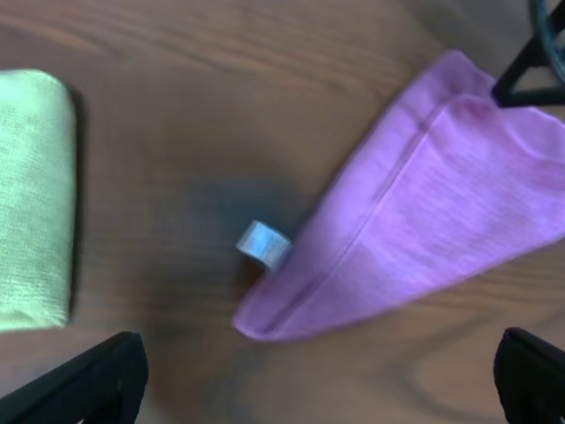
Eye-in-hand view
Input: lateral/vertical alignment correction for the green cloth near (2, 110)
Roughly is fine.
Output: Left 0.15 meters / up 0.04 meters
Input: How far do the fingertips need to slide left or right to match up with the white tag? Roughly is fine.
Output: Left 0.03 meters
Input: How far is the green cloth beyond where the jaws currently end, along the gripper axis? Roughly is fine.
Output: 0.11 meters
